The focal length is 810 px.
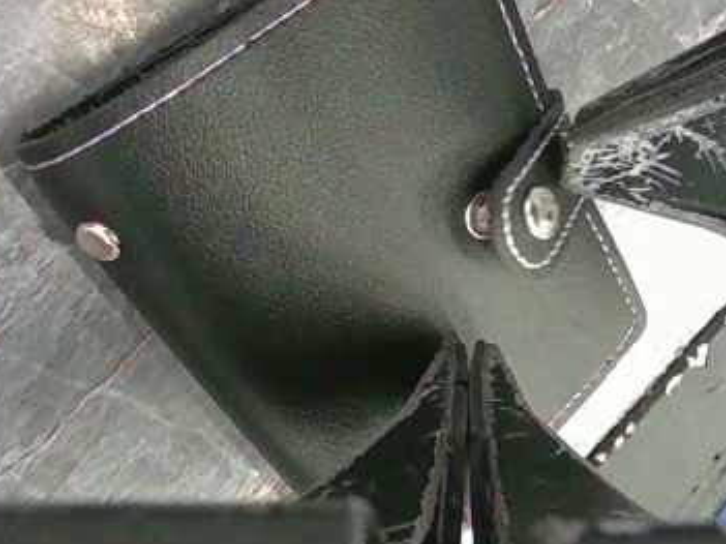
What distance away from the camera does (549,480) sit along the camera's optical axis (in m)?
0.084

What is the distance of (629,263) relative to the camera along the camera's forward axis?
0.196 meters

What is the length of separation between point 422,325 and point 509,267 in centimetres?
2.0

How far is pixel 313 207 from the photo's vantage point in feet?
0.438

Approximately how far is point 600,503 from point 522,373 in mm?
87

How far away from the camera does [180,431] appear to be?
0.480 ft

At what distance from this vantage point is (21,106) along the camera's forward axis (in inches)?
4.86

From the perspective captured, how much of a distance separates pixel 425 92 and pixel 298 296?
0.133 feet

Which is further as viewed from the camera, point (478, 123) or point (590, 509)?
point (478, 123)

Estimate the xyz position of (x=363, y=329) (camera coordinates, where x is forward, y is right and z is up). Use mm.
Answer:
(144, 0, -10)

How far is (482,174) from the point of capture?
0.148 metres

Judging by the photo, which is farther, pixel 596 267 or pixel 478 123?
pixel 596 267

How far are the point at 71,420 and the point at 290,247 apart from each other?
0.146 feet

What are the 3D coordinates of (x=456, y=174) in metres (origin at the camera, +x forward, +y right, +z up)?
(0.145, 0.017, 0.017)

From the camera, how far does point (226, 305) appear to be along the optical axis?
5.15 inches

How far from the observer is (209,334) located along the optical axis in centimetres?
13.1

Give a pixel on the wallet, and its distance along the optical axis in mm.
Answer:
(303,178), 131 mm

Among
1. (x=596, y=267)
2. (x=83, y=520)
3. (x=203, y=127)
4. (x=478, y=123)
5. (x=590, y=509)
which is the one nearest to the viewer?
(x=83, y=520)
